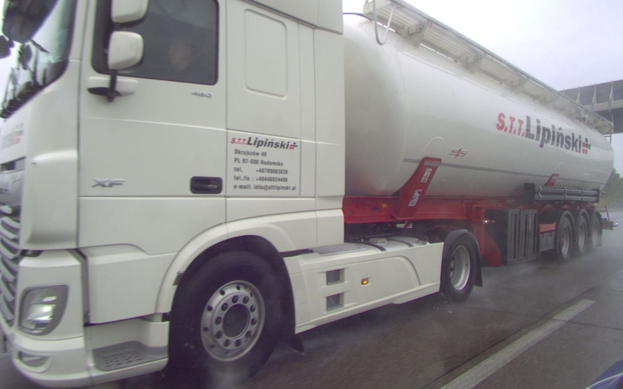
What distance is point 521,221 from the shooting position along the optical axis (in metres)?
7.64

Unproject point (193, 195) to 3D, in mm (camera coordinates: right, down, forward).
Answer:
(-846, 4, 2806)

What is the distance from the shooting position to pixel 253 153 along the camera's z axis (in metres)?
3.19

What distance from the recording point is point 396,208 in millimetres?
5531

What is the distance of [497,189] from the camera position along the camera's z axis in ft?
24.8

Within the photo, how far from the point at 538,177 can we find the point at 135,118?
8106 millimetres

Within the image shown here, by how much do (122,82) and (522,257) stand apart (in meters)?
7.08

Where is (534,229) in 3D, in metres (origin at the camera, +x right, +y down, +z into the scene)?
(3.95, 0.60, 7.60)

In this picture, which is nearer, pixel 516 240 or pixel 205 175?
pixel 205 175

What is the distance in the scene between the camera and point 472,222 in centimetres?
732

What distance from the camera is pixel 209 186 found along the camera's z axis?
9.40 feet

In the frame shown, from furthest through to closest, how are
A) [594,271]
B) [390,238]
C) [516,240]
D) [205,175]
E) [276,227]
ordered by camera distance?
[594,271] → [516,240] → [390,238] → [276,227] → [205,175]

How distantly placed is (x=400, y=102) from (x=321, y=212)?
181 centimetres

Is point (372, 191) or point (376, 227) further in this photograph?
point (376, 227)

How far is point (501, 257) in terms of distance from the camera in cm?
722

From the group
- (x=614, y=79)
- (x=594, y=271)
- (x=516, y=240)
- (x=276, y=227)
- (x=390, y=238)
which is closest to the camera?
(x=276, y=227)

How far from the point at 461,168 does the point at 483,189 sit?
142cm

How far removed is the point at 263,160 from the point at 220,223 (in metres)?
0.64

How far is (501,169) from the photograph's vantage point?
274 inches

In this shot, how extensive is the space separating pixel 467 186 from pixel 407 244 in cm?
193

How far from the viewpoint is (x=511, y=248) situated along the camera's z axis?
7002mm

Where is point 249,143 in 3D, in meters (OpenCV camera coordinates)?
(-0.50, -0.39, 3.16)

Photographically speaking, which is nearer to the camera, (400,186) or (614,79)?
(400,186)
